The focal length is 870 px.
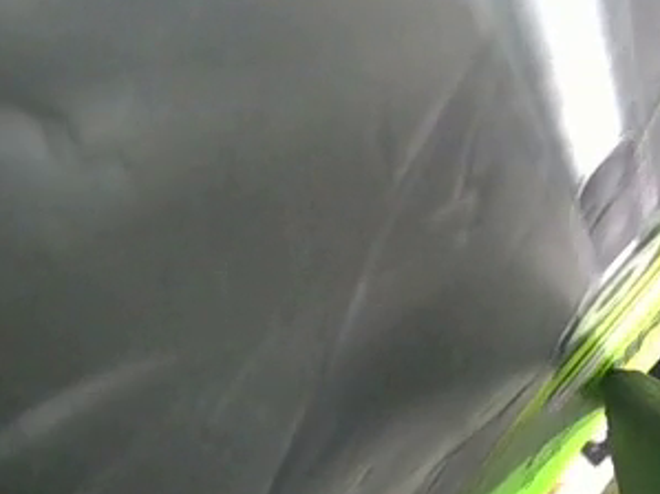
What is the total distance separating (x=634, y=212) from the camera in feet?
0.345

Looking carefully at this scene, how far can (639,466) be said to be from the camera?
0.413 feet

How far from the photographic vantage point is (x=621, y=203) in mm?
101

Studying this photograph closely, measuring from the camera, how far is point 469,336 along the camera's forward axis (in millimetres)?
94

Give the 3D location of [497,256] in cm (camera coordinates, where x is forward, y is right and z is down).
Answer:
(8.7, 1.7, 0.1)

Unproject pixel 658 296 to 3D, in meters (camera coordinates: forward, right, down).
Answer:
(0.137, 0.053, 0.008)

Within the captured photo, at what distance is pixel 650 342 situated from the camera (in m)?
0.153

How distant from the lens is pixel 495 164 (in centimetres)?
7.6

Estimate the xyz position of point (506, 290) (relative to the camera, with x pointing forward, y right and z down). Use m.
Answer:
(0.094, 0.019, 0.005)

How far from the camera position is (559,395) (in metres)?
0.128

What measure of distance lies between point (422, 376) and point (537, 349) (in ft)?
0.081

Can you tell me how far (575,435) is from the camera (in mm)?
148

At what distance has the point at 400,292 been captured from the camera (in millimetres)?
79
